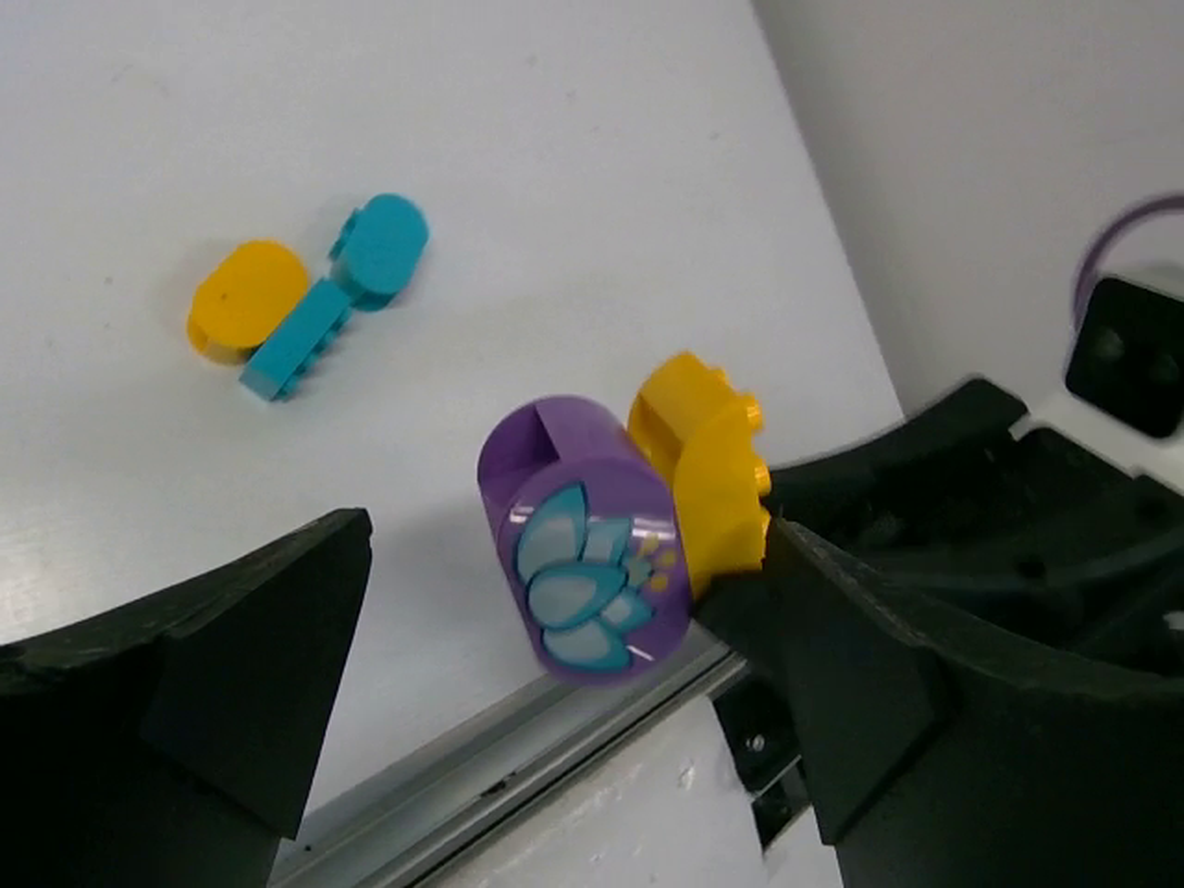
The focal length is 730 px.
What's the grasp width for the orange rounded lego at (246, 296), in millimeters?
I'd estimate 39 millimeters.
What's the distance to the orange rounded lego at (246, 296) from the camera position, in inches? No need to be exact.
It's about 14 inches away.
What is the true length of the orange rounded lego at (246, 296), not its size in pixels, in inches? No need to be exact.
Approximately 3 inches.
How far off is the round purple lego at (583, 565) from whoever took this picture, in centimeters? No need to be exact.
I'd say 15 centimeters.
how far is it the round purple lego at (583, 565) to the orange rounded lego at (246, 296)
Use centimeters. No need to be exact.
Just about 28 centimeters.
